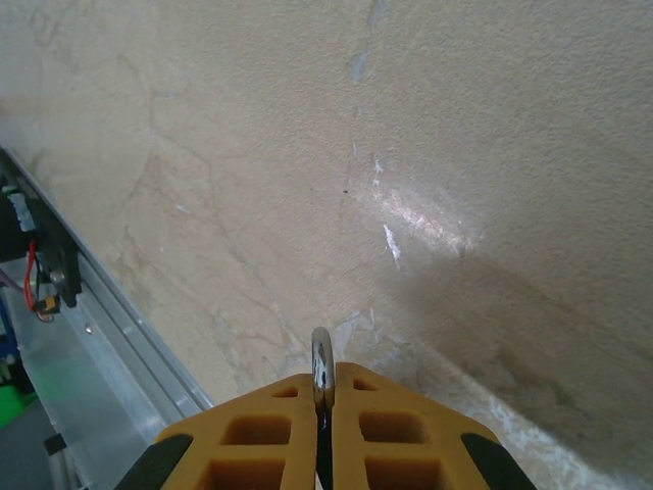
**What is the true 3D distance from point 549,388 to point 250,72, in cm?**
Approx. 11.6 cm

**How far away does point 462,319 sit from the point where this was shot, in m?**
Approx. 0.094 m

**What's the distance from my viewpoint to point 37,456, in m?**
Approx. 0.682 m

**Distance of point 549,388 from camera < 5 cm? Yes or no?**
No

